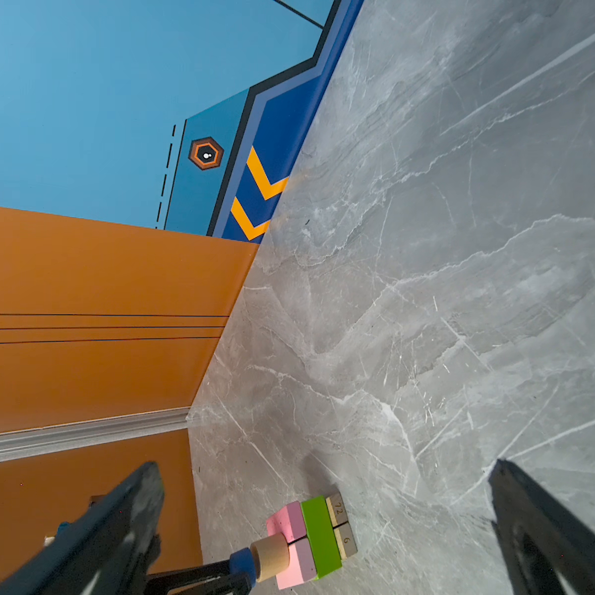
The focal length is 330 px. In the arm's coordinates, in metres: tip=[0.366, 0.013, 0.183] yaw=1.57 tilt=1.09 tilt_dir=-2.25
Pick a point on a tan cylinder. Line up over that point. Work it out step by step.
Tan cylinder: pixel (269, 550)
Spot straight below the gripper: (573, 403)
Error right in the picture ≈ -0.231 m
Error up in the picture ≈ -0.153 m
Picture right, in the arm's axes = (cos(yaw), sin(yaw)) = (cos(1.57), sin(1.57)) = (0.001, 1.000)
Picture up, in the arm's axes = (-sin(yaw), cos(yaw)) = (-1.000, 0.001)
Move = error right × picture right + error up × picture up = -0.231 × (0.001, 1.000) + (-0.153) × (-1.000, 0.001) = (0.153, -0.231) m
Goal = tip + move = (0.366, 0.013) + (0.153, -0.231) = (0.519, -0.218) m
Distance to move = √(0.153² + (-0.231)²) = 0.277 m
Already lined up (within 0.02 m)? 0.277 ≥ 0.02, so no
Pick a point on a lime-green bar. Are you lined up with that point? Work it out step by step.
Lime-green bar: pixel (325, 552)
Spot straight below the gripper: (573, 403)
Error right in the picture ≈ -0.208 m
Error up in the picture ≈ -0.160 m
Picture right, in the arm's axes = (cos(yaw), sin(yaw)) = (cos(1.57), sin(1.57)) = (0.001, 1.000)
Picture up, in the arm's axes = (-sin(yaw), cos(yaw)) = (-1.000, 0.001)
Move = error right × picture right + error up × picture up = -0.208 × (0.001, 1.000) + (-0.160) × (-1.000, 0.001) = (0.160, -0.208) m
Goal = tip + move = (0.366, 0.013) + (0.160, -0.208) = (0.526, -0.195) m
Distance to move = √(0.160² + (-0.208)²) = 0.262 m
Lined up (within 0.02 m)? 0.262 ≥ 0.02, so no
